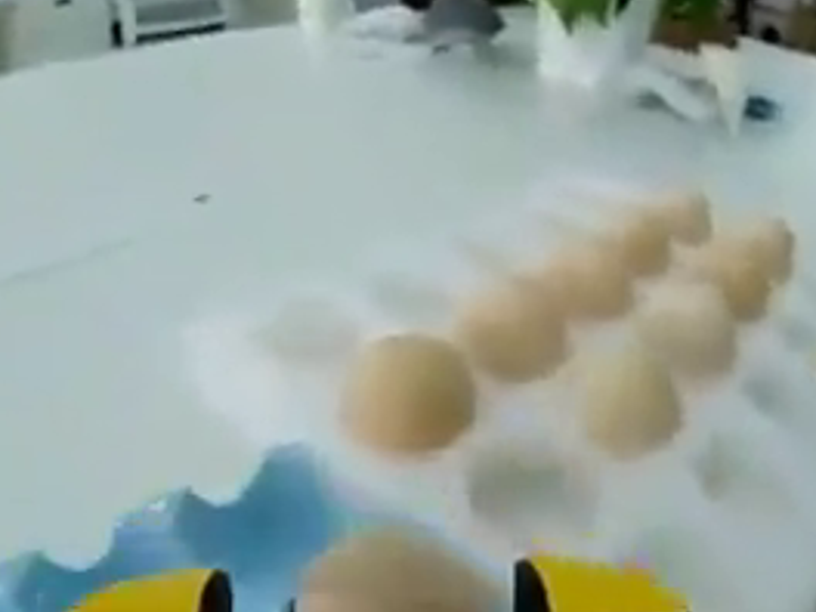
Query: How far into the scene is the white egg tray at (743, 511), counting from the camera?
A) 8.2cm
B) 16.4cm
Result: B)
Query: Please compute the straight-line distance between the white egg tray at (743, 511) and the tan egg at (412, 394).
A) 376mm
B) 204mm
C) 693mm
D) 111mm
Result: D)
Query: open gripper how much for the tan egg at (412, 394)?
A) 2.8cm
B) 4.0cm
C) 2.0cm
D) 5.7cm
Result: B)
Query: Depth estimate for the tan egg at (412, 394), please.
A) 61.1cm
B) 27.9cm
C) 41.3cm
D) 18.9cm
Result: D)
